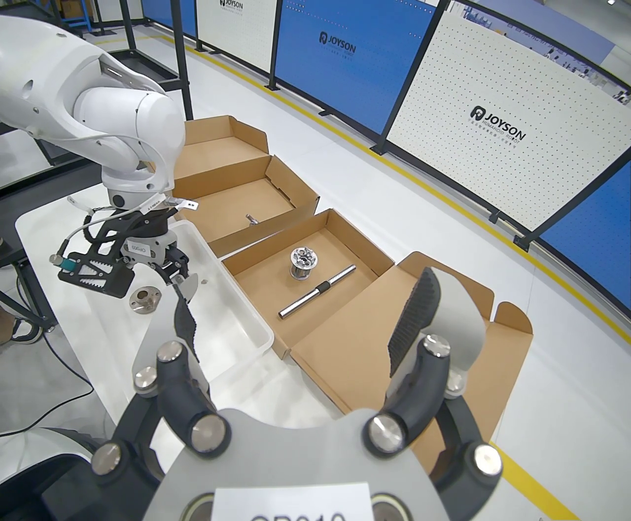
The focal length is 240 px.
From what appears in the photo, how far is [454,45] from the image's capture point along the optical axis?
141.1cm

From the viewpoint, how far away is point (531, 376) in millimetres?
1035

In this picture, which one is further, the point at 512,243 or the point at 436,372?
the point at 512,243

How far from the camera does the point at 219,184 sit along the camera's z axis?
0.642m

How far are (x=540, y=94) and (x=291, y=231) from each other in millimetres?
1823

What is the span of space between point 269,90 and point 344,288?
2.418 meters

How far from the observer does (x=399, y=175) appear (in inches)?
68.76

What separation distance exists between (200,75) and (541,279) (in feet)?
10.467

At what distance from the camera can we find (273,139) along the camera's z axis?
1.663 m

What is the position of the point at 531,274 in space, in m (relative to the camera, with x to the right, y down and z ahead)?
(1.402, 0.128, 1.435)

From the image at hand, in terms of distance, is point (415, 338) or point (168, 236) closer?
point (415, 338)

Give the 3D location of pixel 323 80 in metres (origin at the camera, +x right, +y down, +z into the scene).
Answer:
(0.121, -1.489, 1.994)

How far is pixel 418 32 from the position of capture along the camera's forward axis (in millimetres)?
1485

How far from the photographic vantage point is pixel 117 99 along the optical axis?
23.5cm

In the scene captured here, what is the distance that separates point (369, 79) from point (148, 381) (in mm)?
2273

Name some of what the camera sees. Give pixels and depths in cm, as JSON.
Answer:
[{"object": "flange", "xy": [143, 299], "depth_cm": 42.1}, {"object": "hub", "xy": [300, 262], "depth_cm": 51.4}, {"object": "white pegboard panel", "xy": [498, 133], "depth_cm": 149.9}, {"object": "rod", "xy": [318, 291], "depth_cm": 50.1}, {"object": "blue panel", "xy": [337, 44], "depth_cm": 179.2}, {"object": "white tray", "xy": [231, 316], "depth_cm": 44.5}]

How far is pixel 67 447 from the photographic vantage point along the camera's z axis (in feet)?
1.604
